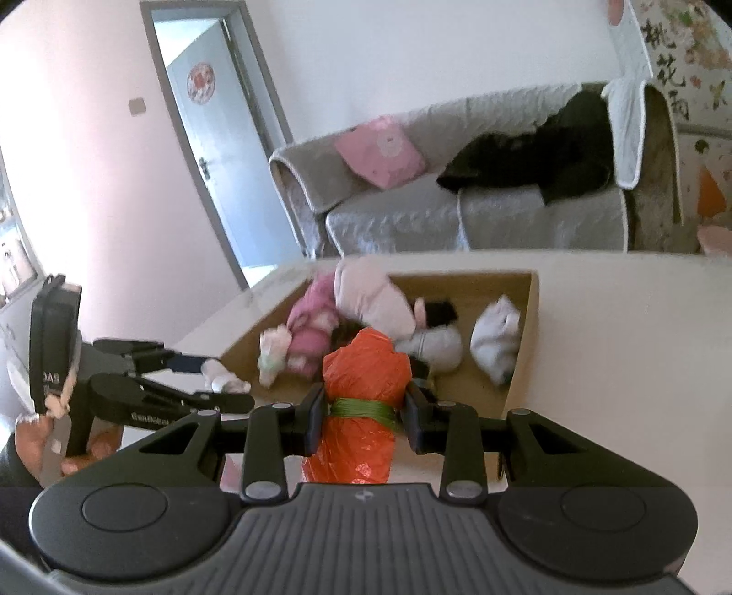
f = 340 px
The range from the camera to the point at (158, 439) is 7.0 cm.
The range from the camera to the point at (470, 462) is 6.7 cm.
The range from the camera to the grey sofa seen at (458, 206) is 110.4 cm.
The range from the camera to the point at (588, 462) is 5.7 cm.
